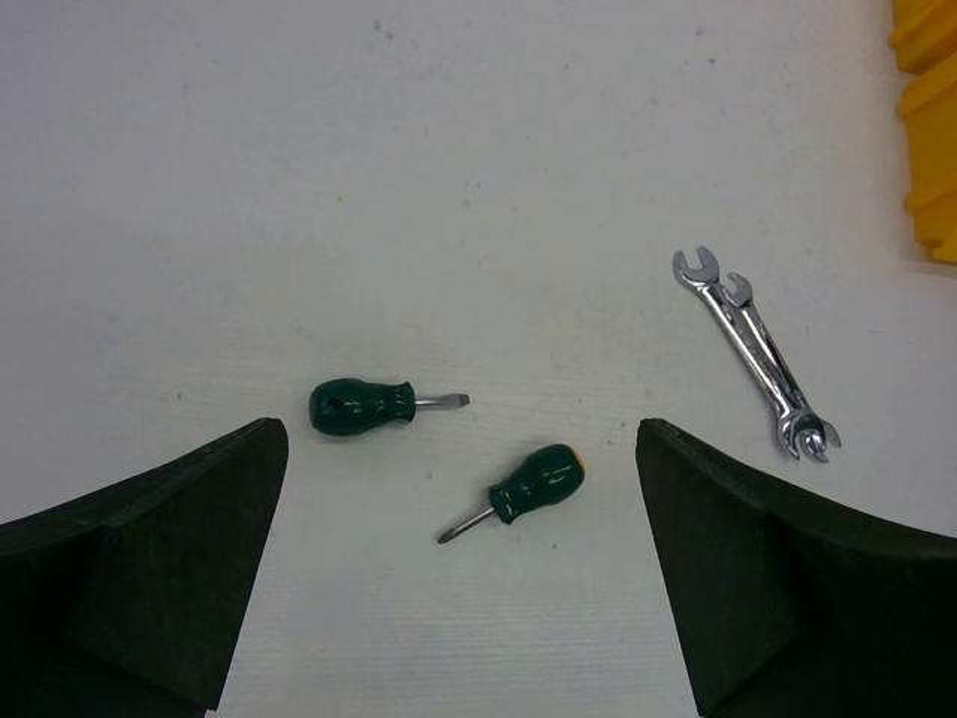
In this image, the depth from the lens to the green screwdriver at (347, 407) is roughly 324 mm.
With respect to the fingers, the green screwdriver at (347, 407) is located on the left.
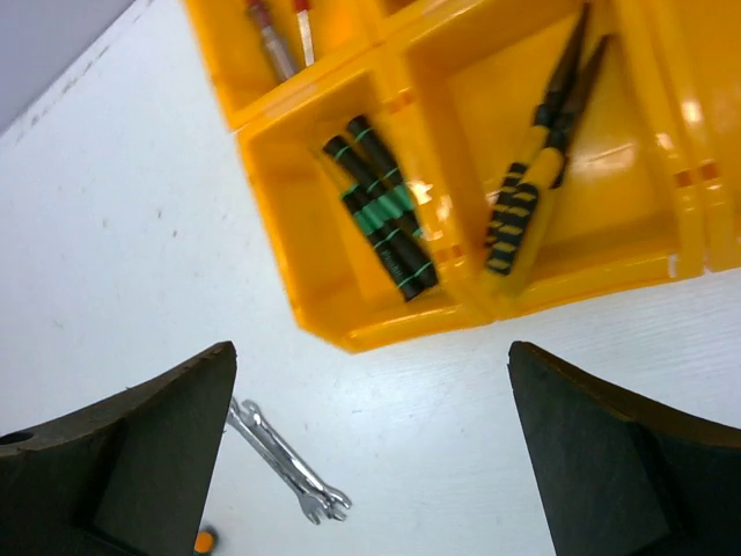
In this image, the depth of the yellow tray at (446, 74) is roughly 308 mm.
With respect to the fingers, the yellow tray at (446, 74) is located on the right.
